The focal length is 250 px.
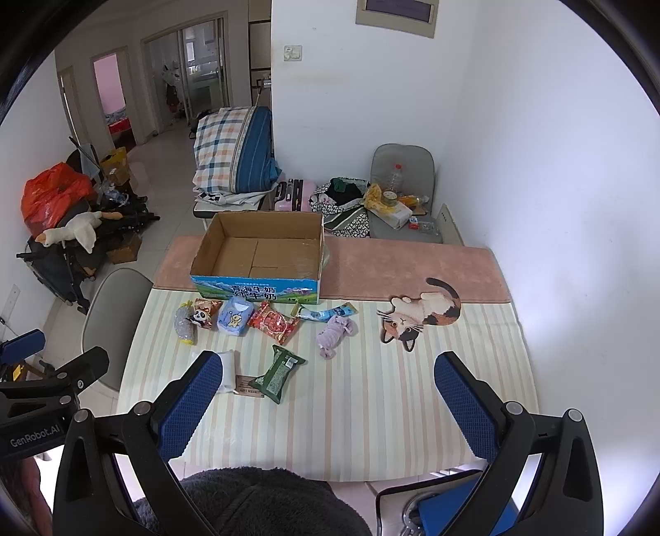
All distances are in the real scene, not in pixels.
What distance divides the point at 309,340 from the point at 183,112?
548.5cm

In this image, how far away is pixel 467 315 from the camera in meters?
0.688

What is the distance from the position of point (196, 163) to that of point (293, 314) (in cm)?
125.4

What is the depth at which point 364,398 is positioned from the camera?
1.773ft

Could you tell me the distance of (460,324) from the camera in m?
0.668

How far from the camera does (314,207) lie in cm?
132.1

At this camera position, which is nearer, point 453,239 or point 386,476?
point 386,476

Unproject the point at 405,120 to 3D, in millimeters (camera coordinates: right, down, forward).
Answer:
(428, -874, 1148)

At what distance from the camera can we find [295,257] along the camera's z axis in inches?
30.36

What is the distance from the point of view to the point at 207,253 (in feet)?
2.248

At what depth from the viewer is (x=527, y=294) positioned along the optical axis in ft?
2.131

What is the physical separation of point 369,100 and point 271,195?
2.587ft

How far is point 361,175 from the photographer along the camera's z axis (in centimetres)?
145.7

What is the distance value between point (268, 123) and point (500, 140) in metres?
1.245

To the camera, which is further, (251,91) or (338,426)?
(251,91)

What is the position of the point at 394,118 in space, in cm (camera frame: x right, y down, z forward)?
(36.6, -87.6, 114.8)

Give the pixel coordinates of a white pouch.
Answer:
[227, 371]

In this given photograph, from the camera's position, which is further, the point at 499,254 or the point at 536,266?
the point at 499,254

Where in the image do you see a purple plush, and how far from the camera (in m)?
[335,332], 0.614 m
